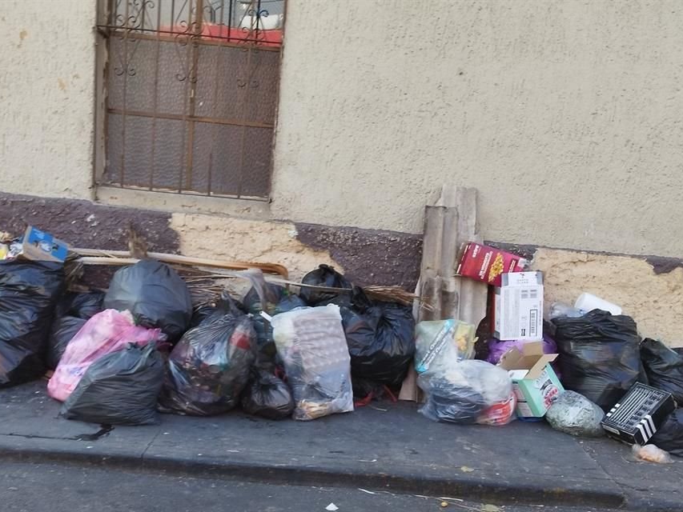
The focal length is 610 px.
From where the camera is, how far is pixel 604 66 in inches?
159

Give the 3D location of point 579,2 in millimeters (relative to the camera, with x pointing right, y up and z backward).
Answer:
(1535, 1636, -3982)

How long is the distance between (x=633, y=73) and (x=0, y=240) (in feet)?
14.0

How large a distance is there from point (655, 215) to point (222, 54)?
3152 mm

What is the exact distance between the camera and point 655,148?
4.14 m

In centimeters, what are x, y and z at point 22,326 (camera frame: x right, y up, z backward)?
(-181, -40, -343)

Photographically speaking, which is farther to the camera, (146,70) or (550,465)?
(146,70)

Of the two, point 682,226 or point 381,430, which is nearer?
point 381,430

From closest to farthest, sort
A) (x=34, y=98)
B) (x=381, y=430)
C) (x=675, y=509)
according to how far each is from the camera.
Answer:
1. (x=675, y=509)
2. (x=381, y=430)
3. (x=34, y=98)

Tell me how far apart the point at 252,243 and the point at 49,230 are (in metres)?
1.38

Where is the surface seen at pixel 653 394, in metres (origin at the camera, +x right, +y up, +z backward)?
(1.77, -0.78, -3.51)

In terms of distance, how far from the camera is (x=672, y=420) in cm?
339

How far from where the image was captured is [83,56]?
3948mm

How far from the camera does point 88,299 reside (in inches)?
151

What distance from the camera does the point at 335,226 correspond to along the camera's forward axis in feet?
13.6

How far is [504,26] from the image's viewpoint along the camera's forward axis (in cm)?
399

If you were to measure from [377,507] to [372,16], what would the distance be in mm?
2944

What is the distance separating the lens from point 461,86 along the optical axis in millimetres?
4036

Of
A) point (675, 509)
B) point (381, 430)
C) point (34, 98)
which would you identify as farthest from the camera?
point (34, 98)

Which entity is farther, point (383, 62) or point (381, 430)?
point (383, 62)

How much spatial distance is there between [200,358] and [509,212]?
2.27 meters

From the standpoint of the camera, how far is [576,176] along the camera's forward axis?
4.15 meters

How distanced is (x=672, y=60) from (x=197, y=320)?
3498 mm
